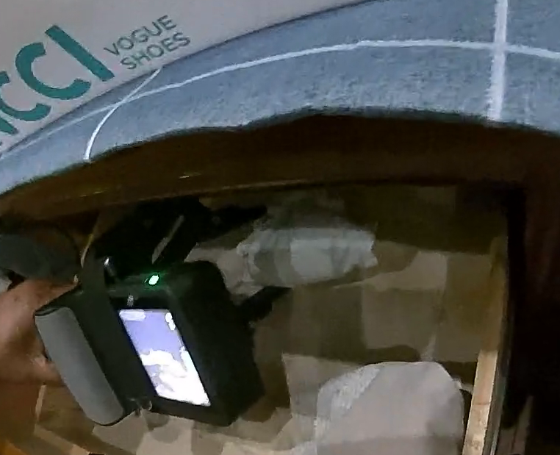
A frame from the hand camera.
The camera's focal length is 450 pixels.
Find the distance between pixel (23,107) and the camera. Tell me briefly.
It's 0.199 meters away.

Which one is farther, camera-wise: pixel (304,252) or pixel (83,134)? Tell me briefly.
Pixel (304,252) is deeper.

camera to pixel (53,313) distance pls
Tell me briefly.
Roughly 0.184 meters.

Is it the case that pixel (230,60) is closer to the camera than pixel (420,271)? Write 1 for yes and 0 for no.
1

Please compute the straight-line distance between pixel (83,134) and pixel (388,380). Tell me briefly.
Roughly 0.195 meters in a straight line.

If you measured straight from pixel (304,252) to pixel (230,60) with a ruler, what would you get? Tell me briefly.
approx 0.213 meters

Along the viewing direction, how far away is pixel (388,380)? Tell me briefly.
Somewhere near 0.232 meters.

